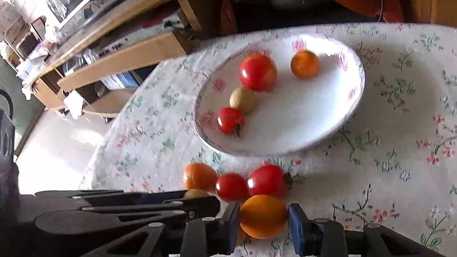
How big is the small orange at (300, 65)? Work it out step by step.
Real size ≈ 3.3 cm
Opposite edges: (290, 68), (319, 60)
Size in the image = √((319 − 290)² + (68 − 60)²) = 30 px
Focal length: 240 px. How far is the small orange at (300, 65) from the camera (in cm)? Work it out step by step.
Depth = focal length × real size ÷ size in the image = 240 × 3.3 ÷ 30 = 26.4 cm
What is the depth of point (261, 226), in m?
0.133
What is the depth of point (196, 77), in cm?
35.9
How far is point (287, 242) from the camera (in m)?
0.187
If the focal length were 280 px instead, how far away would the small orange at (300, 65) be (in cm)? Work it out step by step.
Depth = focal length × real size ÷ size in the image = 280 × 3.3 ÷ 30 = 30.8 cm
